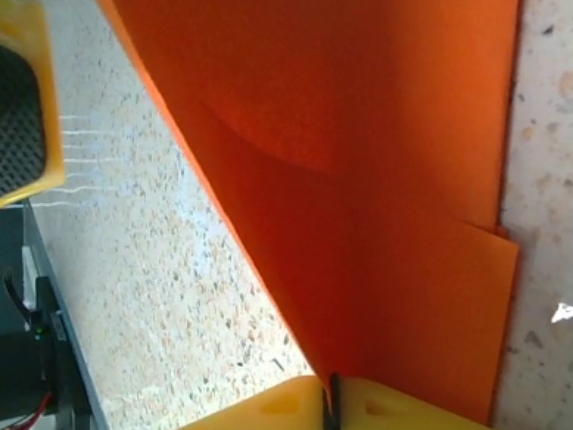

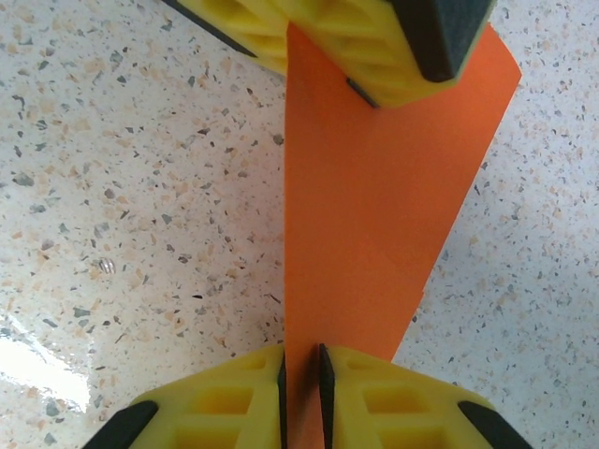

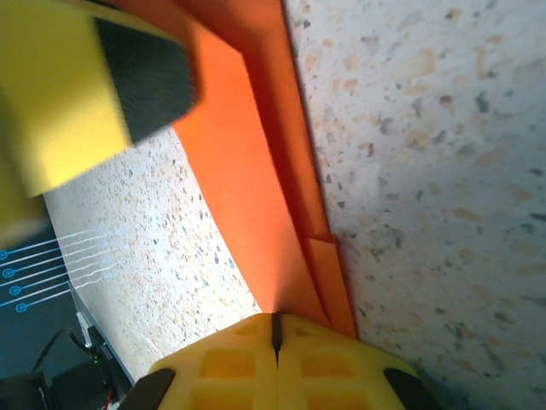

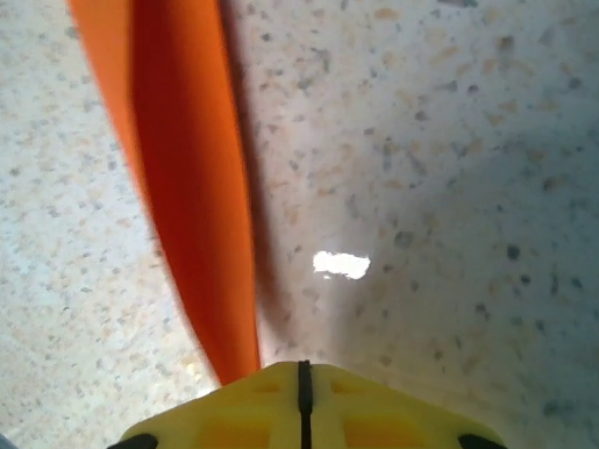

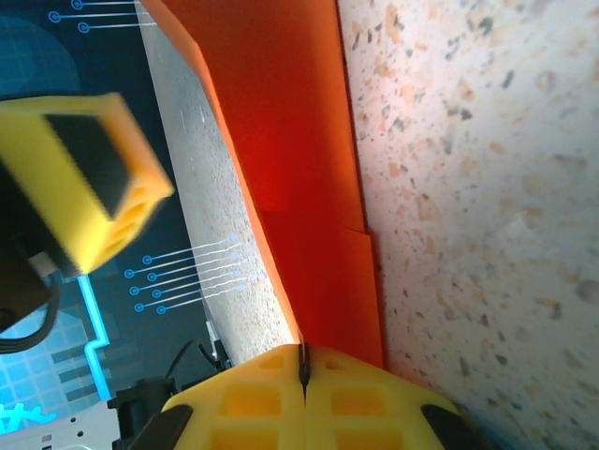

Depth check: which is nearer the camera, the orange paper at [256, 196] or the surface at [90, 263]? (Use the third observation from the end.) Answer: orange paper at [256, 196]
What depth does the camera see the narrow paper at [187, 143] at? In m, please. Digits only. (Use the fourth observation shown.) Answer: 0.093
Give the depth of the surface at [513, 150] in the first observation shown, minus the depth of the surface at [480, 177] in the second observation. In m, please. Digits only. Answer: -0.067
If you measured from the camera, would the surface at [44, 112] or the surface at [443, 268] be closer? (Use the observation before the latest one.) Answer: surface at [443, 268]
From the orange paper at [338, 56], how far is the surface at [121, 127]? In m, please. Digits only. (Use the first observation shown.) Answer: 0.194
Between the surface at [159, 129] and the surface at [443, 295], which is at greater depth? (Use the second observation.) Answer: surface at [443, 295]
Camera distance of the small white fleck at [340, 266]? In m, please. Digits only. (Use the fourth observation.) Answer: 0.090
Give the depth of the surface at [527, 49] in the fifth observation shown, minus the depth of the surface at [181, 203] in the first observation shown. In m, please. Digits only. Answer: -0.152
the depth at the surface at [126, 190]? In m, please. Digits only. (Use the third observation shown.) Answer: 0.182
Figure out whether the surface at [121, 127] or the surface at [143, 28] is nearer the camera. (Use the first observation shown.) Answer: surface at [143, 28]
